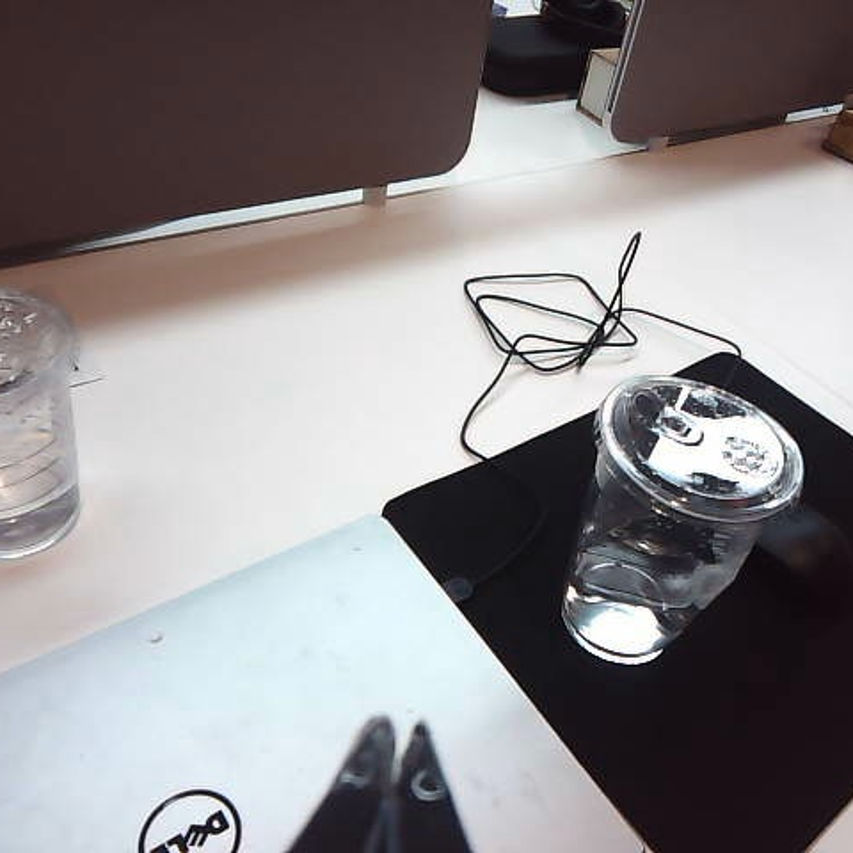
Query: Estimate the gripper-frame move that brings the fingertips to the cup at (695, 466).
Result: Right: 4.0 in, down: 4.2 in, forward: 9.4 in.
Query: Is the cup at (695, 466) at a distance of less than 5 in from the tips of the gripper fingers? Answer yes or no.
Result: No.
